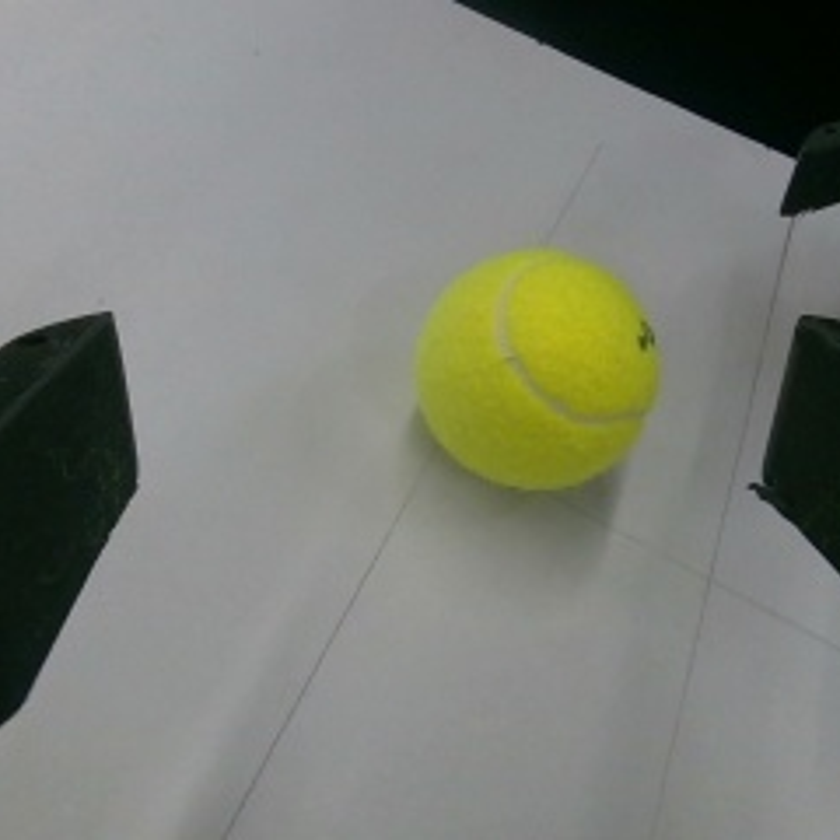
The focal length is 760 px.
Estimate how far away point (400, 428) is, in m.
0.236
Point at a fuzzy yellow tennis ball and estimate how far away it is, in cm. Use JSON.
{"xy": [540, 355], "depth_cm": 18.6}
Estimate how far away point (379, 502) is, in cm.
22.0
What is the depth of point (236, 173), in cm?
28.4
